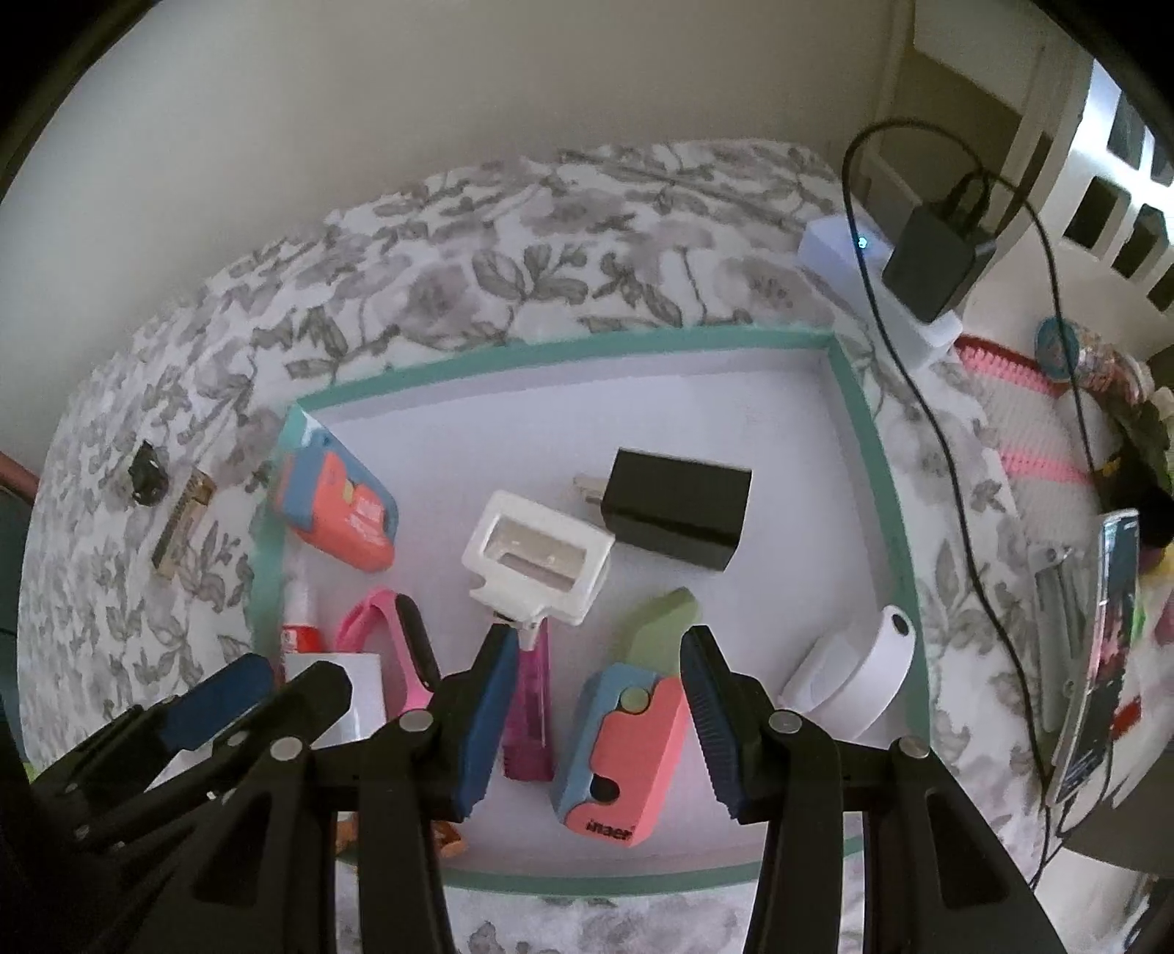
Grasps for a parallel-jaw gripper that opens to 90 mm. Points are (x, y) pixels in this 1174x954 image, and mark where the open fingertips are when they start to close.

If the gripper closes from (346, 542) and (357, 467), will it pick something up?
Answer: No

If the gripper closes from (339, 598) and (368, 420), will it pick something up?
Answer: Yes

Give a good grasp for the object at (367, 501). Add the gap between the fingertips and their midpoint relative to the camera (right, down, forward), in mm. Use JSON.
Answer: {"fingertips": [[318, 576], [369, 436]], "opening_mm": 64, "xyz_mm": [-106, -6, 168]}

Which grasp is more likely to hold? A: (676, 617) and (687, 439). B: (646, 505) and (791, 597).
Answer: A

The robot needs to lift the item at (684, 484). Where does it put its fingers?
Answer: [[657, 597], [683, 449]]

